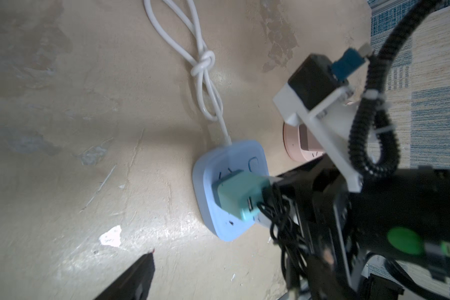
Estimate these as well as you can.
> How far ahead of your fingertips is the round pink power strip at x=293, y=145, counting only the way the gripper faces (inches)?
7.9 inches.
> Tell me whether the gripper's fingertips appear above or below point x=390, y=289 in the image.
Above.
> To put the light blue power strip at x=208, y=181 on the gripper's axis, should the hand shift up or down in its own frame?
Down.
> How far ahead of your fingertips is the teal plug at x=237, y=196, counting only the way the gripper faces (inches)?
2.2 inches.
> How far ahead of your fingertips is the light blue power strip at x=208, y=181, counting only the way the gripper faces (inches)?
3.2 inches.
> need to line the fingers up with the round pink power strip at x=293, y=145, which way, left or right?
Right.
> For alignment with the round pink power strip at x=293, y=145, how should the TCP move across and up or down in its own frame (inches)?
Right by 4.3 inches / down by 1.8 inches.
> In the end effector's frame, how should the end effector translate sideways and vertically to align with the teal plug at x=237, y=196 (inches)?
Right by 0.2 inches / down by 0.8 inches.
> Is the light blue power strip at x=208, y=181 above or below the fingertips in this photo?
Above.
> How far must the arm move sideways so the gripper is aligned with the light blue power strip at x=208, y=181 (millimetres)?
Left by 25 millimetres.
